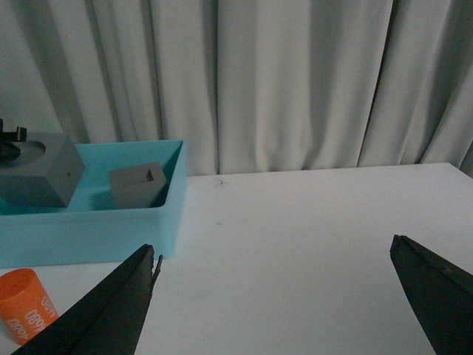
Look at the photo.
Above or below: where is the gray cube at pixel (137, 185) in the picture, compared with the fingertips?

Above.

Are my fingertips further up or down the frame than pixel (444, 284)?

Up.

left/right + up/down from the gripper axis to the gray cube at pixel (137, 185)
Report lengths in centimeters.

17.1 cm left / 17.5 cm down.

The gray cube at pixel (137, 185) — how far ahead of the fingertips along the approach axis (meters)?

0.334 m.

